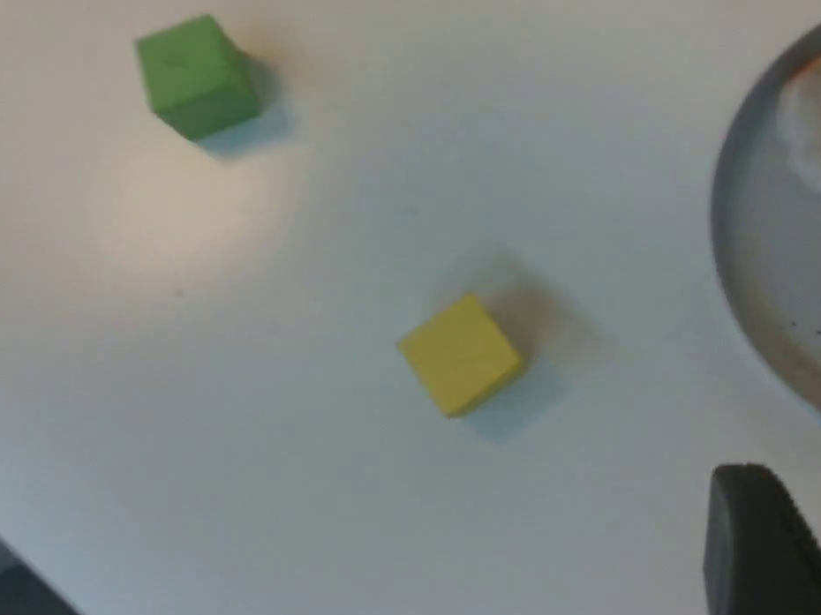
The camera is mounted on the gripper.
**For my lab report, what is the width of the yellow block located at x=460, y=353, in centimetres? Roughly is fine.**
About 4 centimetres.

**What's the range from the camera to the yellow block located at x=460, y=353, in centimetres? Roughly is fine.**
About 30 centimetres.

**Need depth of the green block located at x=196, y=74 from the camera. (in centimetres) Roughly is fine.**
About 33 centimetres.

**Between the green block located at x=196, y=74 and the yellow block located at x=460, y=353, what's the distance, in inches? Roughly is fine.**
About 6 inches.

